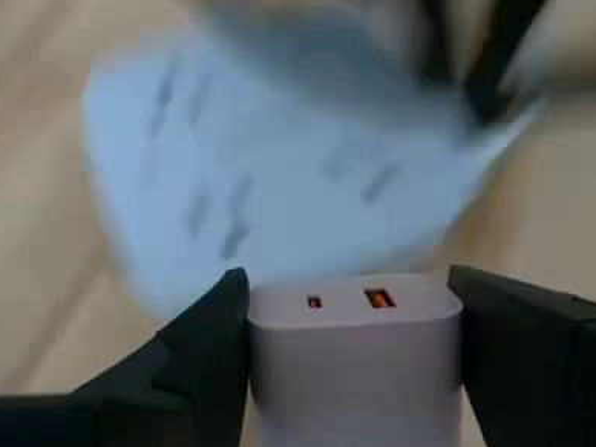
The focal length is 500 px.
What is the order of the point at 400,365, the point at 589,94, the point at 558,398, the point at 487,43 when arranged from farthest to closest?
the point at 589,94
the point at 487,43
the point at 400,365
the point at 558,398

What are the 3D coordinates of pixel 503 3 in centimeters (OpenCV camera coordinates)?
(6.0, -6.4, 14.3)

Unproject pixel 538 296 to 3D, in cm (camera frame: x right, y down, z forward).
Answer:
(3.9, 1.2, 8.1)

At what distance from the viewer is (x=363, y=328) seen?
0.083m

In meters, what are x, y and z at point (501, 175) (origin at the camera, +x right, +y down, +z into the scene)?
(0.082, -0.020, 0.200)

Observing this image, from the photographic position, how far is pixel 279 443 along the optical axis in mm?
88

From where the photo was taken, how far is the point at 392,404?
0.086 metres

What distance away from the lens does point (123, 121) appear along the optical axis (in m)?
0.203

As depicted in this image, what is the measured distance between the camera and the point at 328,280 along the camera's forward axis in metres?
0.103

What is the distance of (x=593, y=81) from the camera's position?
0.734 ft

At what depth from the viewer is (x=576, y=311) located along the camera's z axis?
7.1 cm

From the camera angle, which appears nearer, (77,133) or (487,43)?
(487,43)

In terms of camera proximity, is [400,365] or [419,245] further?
[419,245]

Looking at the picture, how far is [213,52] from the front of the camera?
22.1 cm

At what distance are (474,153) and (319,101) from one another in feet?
0.224

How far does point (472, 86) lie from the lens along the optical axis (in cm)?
16.3

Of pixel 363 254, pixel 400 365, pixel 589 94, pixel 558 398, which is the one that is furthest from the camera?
pixel 589 94

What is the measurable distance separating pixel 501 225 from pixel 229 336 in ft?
0.476

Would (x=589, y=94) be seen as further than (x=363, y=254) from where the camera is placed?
Yes

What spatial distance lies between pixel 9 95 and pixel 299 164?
0.420ft

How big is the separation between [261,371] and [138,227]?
0.113 m

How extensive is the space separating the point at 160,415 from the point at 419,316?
0.050 m
